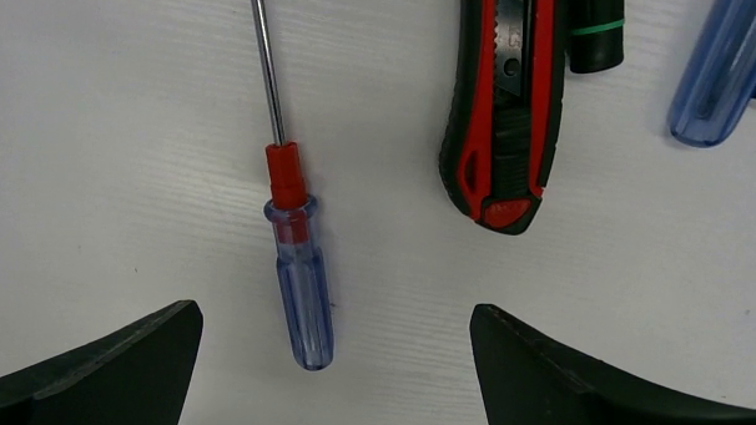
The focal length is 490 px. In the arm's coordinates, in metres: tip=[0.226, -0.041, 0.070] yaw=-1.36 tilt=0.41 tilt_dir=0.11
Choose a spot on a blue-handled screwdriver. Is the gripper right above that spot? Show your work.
Blue-handled screwdriver: pixel (297, 269)
Spot straight below the gripper: (333, 234)
Gap right in the picture ≈ -0.014 m
Gap up in the picture ≈ -0.010 m
Picture right, in the arm's axes = (cos(yaw), sin(yaw)) = (cos(-1.36), sin(-1.36)) = (0.209, -0.978)
Picture up, in the arm's axes = (-sin(yaw), cos(yaw)) = (0.978, 0.209)
Move = gap right * picture right + gap up * picture up = -0.014 * (0.209, -0.978) + (-0.010) * (0.978, 0.209) = (-0.013, 0.012) m
New position = tip + move = (0.226, -0.041) + (-0.013, 0.012) = (0.213, -0.029) m
Distance to move = sqrt((-0.013)^2 + 0.012^2) = 0.018 m
Lined up (within 0.02 m)? 0.018 < 0.02, so yes
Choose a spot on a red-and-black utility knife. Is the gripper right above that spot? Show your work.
Red-and-black utility knife: pixel (504, 89)
Spot straight below the gripper: (333, 234)
Gap right in the picture ≈ 0.059 m
Gap up in the picture ≈ 0.059 m
Picture right, in the arm's axes = (cos(yaw), sin(yaw)) = (cos(-1.36), sin(-1.36)) = (0.209, -0.978)
Picture up, in the arm's axes = (-sin(yaw), cos(yaw)) = (0.978, 0.209)
Move = gap right * picture right + gap up * picture up = 0.059 * (0.209, -0.978) + 0.059 * (0.978, 0.209) = (0.070, -0.045) m
New position = tip + move = (0.226, -0.041) + (0.070, -0.045) = (0.296, -0.086) m
Distance to move = sqrt(0.070^2 + (-0.045)^2) = 0.083 m
Lined up (within 0.02 m)? 0.083 >= 0.02, so no
